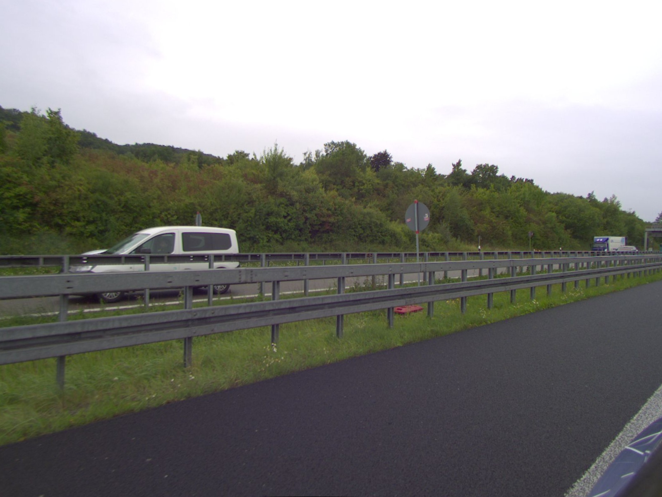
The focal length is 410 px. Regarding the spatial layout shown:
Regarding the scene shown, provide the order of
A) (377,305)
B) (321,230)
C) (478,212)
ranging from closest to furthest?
(377,305) → (321,230) → (478,212)

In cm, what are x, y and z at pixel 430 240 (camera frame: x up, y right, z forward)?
(68, 903, 3781)

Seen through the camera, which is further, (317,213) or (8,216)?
(317,213)

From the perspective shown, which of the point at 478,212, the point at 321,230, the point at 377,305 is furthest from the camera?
the point at 478,212

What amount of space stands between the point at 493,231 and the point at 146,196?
214 ft

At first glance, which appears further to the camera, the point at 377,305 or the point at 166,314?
the point at 166,314

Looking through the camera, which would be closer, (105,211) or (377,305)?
(377,305)

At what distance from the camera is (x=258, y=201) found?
25731 millimetres

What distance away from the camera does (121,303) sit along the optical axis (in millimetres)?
8856

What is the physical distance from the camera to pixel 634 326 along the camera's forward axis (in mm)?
7989

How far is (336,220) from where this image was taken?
29.8m

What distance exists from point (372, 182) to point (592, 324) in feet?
211

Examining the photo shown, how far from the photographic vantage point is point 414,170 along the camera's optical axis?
78730mm

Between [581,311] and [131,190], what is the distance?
65.5ft

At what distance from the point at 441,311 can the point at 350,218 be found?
851 inches

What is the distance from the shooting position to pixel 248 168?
106ft

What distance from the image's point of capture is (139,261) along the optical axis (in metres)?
7.67

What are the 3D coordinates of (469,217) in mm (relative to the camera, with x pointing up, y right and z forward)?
(4924, 22910, 69554)

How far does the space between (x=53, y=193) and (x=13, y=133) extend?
4870 mm

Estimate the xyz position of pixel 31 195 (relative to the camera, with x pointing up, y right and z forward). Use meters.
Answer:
(2.26, -13.29, 17.52)

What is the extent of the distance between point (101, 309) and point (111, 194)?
15.1m

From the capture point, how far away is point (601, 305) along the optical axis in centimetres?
1083

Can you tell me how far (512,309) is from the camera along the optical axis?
31.4 ft
